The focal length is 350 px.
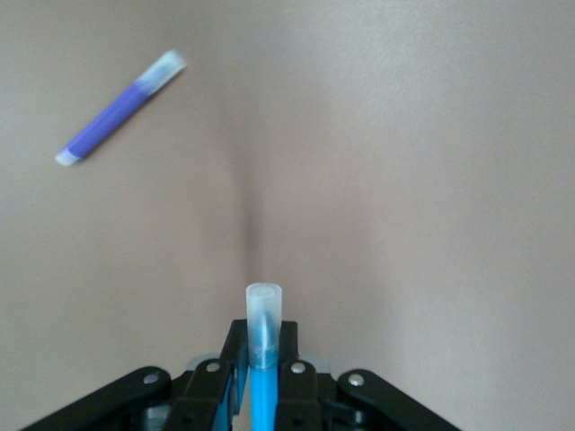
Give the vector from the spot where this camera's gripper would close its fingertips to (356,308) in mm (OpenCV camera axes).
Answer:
(64, 14, 116)

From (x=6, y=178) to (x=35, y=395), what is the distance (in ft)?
0.736

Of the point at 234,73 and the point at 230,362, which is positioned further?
the point at 234,73

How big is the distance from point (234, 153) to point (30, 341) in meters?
0.289

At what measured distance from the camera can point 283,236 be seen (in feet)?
0.925

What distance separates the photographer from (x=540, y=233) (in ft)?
0.808

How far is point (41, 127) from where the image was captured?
12.15 inches

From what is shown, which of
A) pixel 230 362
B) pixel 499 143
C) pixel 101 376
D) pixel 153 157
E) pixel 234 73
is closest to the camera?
pixel 230 362

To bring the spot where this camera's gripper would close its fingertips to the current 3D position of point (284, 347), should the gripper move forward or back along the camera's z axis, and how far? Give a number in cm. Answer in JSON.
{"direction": "back", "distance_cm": 3.0}

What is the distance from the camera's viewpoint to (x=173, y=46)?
0.904 feet

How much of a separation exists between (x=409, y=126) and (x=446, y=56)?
53 millimetres

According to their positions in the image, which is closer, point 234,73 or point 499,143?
point 499,143

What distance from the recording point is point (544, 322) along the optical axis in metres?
0.255

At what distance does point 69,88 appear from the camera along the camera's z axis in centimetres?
29.8

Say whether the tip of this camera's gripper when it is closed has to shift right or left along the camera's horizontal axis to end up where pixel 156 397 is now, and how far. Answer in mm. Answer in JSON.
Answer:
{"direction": "left", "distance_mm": 29}

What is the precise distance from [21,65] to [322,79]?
0.267 metres

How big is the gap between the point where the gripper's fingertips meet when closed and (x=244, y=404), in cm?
18.6

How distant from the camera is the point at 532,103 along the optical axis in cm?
23.5

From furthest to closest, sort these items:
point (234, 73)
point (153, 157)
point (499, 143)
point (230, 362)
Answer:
point (153, 157) > point (234, 73) > point (499, 143) > point (230, 362)

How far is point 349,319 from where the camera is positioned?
282 millimetres

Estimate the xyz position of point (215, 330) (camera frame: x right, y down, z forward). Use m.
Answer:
(-0.066, 0.101, 0.307)

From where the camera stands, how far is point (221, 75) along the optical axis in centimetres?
27.2

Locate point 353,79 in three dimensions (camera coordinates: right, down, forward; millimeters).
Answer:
(47, -101, 254)

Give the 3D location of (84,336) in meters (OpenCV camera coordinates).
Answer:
(-0.200, 0.116, 0.335)

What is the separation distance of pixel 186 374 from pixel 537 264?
0.252 m

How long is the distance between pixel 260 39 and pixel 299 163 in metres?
0.099

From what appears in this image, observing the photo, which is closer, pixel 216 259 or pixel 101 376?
pixel 216 259
